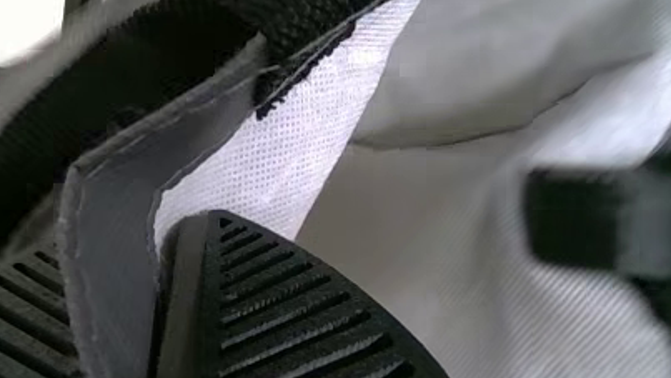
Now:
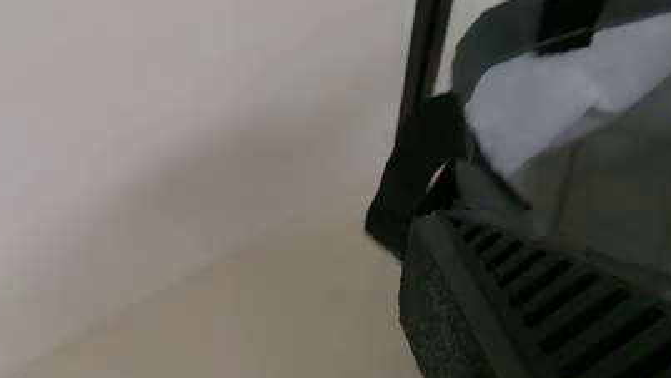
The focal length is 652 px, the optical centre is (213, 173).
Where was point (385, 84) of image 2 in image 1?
out of view
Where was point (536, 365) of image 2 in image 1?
on the gripper
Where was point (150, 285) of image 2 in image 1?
out of view
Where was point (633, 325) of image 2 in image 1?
on the gripper
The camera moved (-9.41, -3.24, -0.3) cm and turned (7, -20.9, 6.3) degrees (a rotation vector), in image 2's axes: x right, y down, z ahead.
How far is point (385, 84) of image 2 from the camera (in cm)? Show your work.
Same point in image 1: out of view, so can't triangulate
Estimated depth ≈ 56.1 cm
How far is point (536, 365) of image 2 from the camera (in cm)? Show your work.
Same point in image 1: it moves with the camera, so can't triangulate
Estimated depth ≈ 7.8 cm
